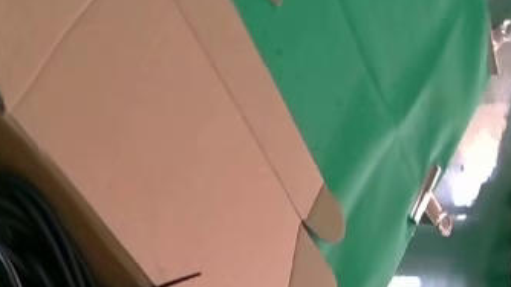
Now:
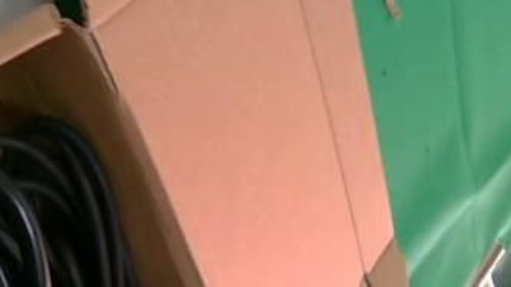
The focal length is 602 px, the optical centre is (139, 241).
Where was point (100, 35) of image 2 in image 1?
[16, 114]
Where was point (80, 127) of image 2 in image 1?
[21, 173]
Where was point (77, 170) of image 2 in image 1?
[26, 203]
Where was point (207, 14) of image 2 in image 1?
[101, 63]
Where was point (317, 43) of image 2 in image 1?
[209, 47]
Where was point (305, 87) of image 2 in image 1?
[205, 86]
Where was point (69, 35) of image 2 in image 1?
out of view
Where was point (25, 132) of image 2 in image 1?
out of view
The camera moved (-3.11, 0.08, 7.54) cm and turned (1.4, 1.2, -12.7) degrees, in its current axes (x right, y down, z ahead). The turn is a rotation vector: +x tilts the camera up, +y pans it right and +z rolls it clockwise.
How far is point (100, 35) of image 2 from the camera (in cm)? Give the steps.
Match in image 1: (16, 114)
Lens distortion: small
Corrected for the turn = (16, 114) rotated by (-1.4, -1.2, 12.7) degrees = (33, 103)
Shift in y = 103 − 35 = 68 px
Pixels from centre = 103 − 241 = -138 px
Depth = (focal length × move down − pixels from centre × move ahead) ÷ shift = (602 × 0.08 − (-138) × 7.54) ÷ 68 = (48.16 − (-1040.52)) ÷ 68 = 1088.68 ÷ 68 = 16.0 cm
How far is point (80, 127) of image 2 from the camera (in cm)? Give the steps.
Match in image 1: (21, 173)
Lens distortion: small
Corrected for the turn = (21, 173) rotated by (-1.4, -1.2, 12.7) degrees = (25, 162)
Shift in x = 25 − 80 = -55 px
Pixels from centre = 25 − 139 = -114 px
Depth = (focal length × move right − pixels from centre × move ahead) ÷ shift = (602 × (-3.11) − (-114) × 7.54) ÷ (-55) = (-1872.22 − (-859.56)) ÷ (-55) = -1012.66 ÷ (-55) = 18.4 cm
